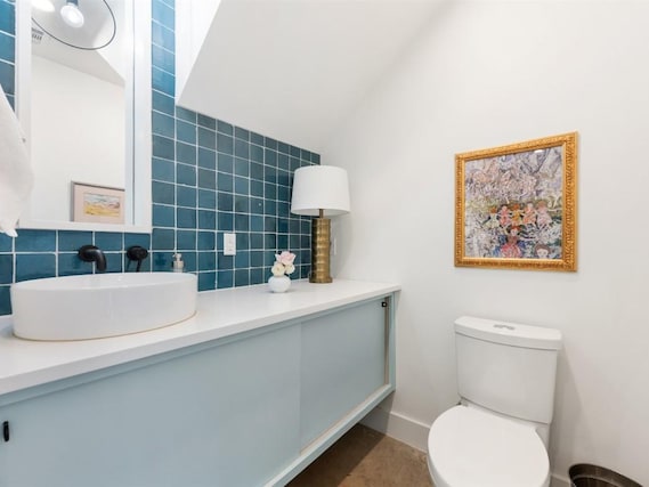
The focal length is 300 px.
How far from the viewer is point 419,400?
5.34ft

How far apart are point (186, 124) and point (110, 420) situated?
47.0 inches

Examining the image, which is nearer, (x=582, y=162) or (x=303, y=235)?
(x=582, y=162)

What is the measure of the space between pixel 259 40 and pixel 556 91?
128 centimetres

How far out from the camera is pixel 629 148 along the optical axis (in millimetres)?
1109

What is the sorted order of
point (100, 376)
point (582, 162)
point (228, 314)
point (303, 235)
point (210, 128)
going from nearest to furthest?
point (100, 376) → point (228, 314) → point (582, 162) → point (210, 128) → point (303, 235)

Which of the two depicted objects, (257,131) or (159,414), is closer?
(159,414)

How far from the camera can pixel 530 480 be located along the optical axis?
31.8 inches

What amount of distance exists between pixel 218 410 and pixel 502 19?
195 cm

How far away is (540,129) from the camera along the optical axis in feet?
4.23

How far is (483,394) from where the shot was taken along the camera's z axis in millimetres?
1226

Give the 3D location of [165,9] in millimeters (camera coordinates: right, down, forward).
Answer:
(-700, -1033, 1346)

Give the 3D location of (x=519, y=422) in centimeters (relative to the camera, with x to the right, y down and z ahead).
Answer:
(74, 68, 114)

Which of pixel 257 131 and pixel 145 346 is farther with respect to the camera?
pixel 257 131

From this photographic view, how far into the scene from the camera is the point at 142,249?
1.21 m

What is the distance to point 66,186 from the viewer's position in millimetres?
1181

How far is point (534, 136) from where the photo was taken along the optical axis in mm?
1301

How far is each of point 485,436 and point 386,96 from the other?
1.68 m

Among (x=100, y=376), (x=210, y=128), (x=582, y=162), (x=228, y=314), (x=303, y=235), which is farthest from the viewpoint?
(x=303, y=235)

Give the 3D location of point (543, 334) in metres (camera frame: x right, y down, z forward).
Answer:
(0.85, 0.35, 1.16)

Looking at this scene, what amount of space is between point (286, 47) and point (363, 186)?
0.82 meters

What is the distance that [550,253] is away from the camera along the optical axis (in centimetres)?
126

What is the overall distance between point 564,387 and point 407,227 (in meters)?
0.96
